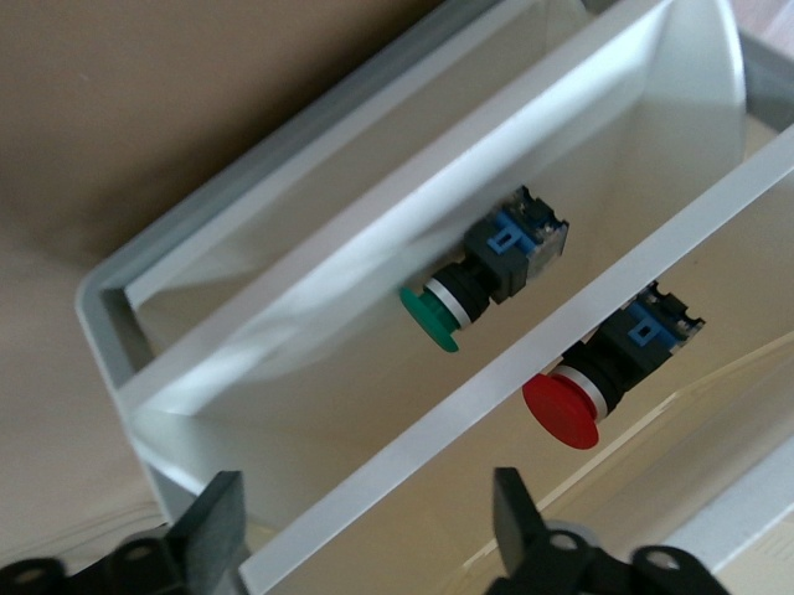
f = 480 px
Using the camera on the wrist, should the hand be nudged up or down to point right at the red-capped button?
up
Is the red-capped button right of the gripper or left of it?
right
Along the approach direction, how far must the gripper still advance to reach the red-capped button, in cm?
3.1cm
